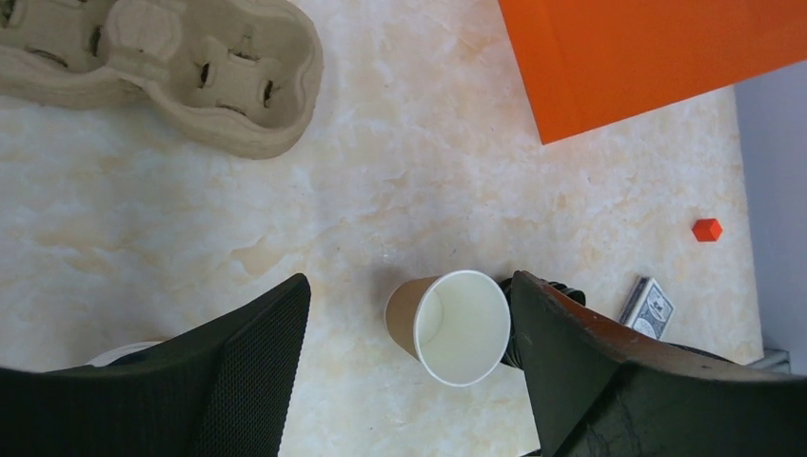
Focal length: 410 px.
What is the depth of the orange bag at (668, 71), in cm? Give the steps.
Actual size: about 23.1 cm
Edge pixels: (521, 71), (769, 71)
Size in the image = 769 - 521 = 248 px
Depth = focal length * actual size / size in the image = 410 * 23.1 / 248 = 38.2 cm
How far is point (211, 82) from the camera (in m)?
0.294
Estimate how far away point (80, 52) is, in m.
0.263
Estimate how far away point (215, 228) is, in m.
0.327
